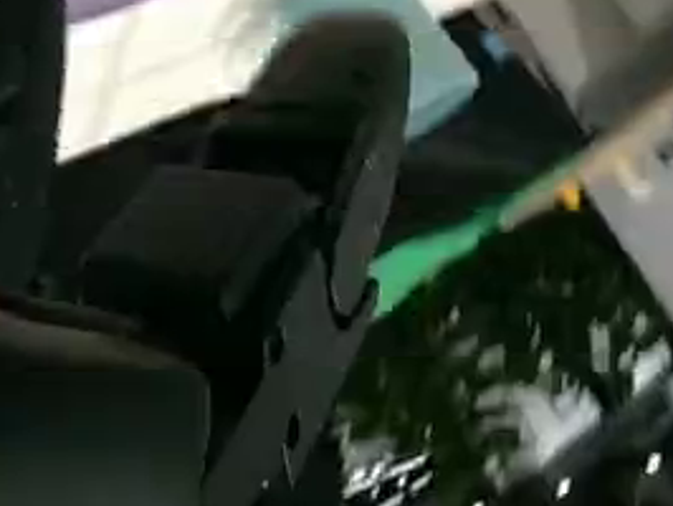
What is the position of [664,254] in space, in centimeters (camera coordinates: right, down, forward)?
(88.2, -0.5, 281.4)

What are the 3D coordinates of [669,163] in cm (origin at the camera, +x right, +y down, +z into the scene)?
(86.2, -24.2, 268.0)

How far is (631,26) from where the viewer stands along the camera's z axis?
235.8cm

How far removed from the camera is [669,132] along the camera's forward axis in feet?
8.64

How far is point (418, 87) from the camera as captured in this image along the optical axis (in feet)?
1.64

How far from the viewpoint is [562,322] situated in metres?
4.36

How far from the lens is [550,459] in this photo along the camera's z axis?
4.41 meters

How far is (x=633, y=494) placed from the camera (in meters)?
4.37

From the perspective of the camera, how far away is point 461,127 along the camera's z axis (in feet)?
3.92

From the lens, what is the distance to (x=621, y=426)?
437.5 centimetres

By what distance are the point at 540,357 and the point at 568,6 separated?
2199 millimetres

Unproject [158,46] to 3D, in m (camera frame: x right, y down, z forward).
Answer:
(-0.091, -0.105, 0.493)

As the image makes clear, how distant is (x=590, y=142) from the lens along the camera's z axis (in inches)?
51.85
